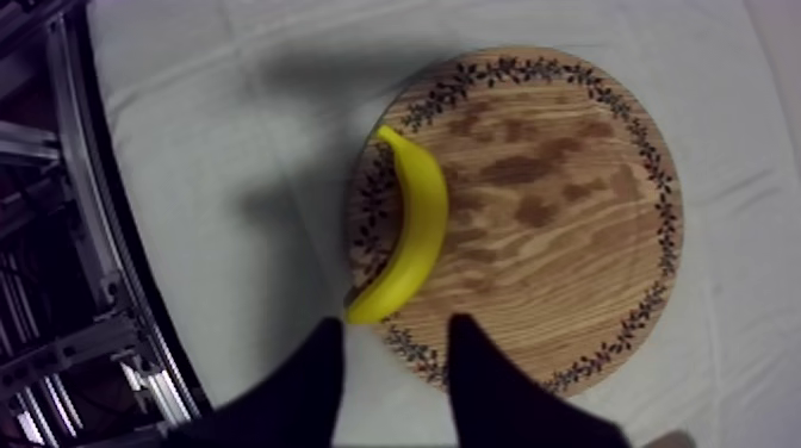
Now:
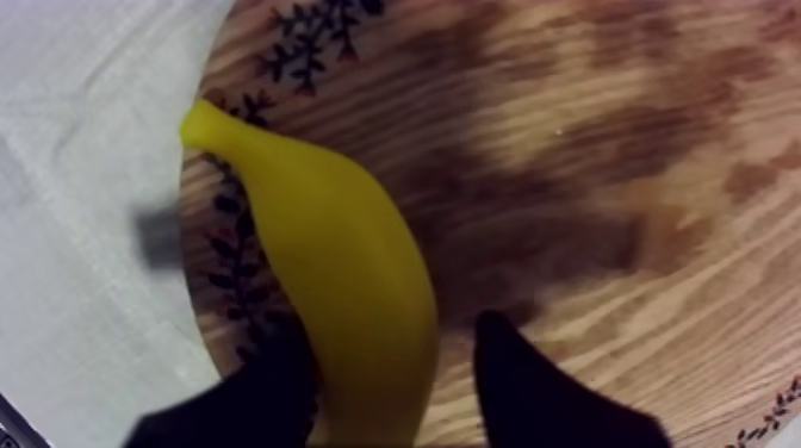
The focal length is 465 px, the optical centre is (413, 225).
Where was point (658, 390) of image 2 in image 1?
[543, 295]
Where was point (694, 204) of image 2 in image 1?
[547, 197]
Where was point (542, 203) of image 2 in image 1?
[486, 186]
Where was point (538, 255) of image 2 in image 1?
[483, 207]
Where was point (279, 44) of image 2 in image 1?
[409, 115]
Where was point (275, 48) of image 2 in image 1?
[408, 116]
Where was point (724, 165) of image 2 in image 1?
[560, 183]
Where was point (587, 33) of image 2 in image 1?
[505, 129]
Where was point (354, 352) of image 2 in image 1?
[424, 203]
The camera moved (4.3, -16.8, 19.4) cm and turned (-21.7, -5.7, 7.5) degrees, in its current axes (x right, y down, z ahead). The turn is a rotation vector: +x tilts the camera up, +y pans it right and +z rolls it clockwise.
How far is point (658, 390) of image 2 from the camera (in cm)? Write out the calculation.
Match in image 1: (543, 295)
Lens distortion: too large to triangulate
Depth: about 16.4 cm
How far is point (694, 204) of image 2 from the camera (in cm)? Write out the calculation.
Match in image 1: (547, 197)
Lens distortion: too large to triangulate
Depth: about 13.2 cm
